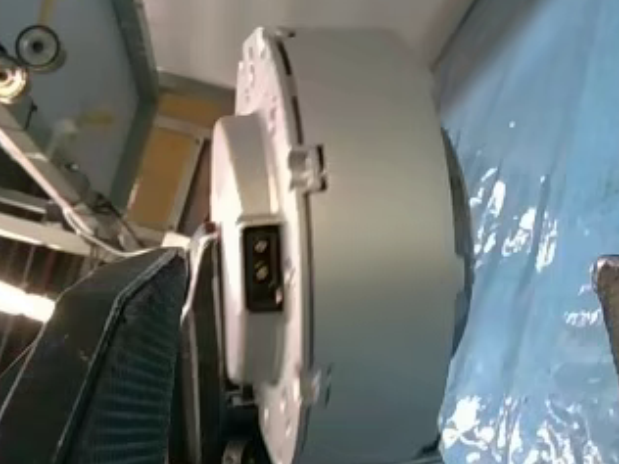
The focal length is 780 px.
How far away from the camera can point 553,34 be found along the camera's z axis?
55.8 cm

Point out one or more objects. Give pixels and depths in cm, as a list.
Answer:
- housing (347, 249): 11.1 cm

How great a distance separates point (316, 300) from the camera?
112 mm

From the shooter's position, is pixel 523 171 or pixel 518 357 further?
pixel 523 171

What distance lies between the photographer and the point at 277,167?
0.118m

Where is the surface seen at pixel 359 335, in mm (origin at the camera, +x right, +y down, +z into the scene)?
(7, 15, 116)

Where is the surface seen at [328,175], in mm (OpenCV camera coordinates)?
(3, -8, 112)

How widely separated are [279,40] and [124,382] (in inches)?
2.71

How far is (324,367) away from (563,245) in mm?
328

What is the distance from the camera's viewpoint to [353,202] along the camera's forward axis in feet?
0.366

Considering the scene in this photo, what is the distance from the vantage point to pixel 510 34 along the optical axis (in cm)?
69.2

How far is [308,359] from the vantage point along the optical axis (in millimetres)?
116

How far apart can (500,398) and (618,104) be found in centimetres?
17.3

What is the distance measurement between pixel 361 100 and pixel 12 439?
7.3 centimetres

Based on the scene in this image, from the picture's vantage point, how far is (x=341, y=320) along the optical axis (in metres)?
0.114

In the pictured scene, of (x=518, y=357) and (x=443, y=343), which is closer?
(x=443, y=343)

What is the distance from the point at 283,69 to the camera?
0.120 meters

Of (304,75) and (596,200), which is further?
(596,200)
